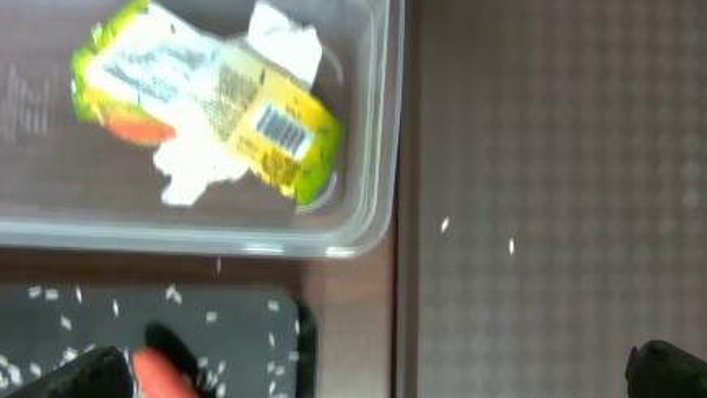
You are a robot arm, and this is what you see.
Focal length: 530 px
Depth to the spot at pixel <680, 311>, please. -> Along the camera's viewing axis, the spot at pixel <680, 311> is 33.0 cm out.
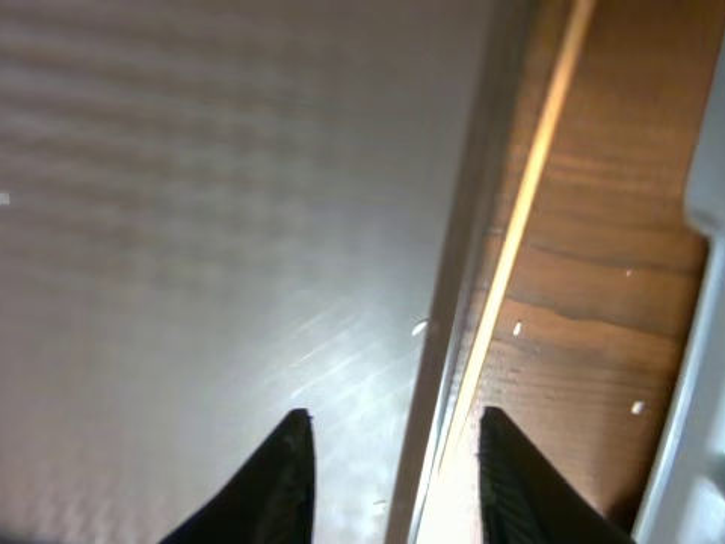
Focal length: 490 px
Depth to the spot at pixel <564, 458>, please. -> Along the camera's viewing axis, the spot at pixel <564, 458> is 22.3 cm out.
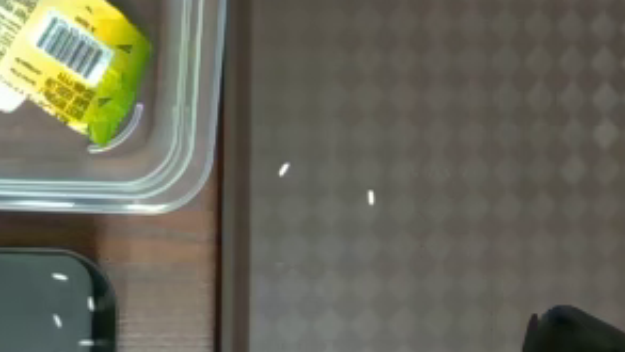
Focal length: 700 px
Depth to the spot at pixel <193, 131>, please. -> Along the camera's viewing axis, the spot at pixel <193, 131> is 21.4 cm out.
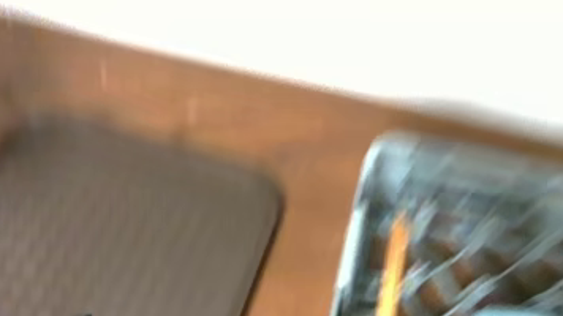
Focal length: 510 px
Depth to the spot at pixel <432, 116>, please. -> Along the camera's viewing axis, the spot at pixel <432, 116> is 57.3 cm out.
